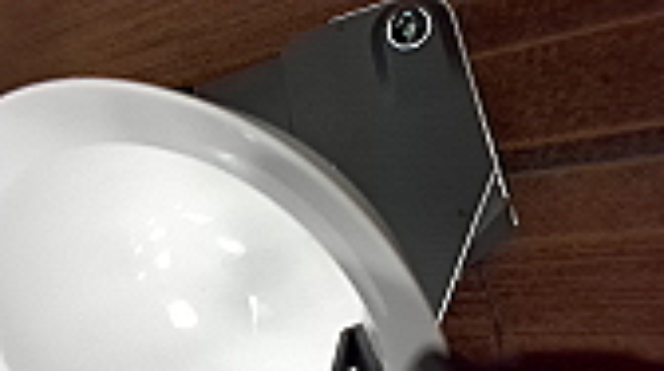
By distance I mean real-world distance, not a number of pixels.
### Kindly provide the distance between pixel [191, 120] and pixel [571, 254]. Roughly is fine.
26 inches

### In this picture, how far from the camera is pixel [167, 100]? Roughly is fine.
5 inches

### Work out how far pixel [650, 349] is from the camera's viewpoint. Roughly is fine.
22 inches

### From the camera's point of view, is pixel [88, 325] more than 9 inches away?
nope

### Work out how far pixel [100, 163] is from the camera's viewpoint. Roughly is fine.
6 inches

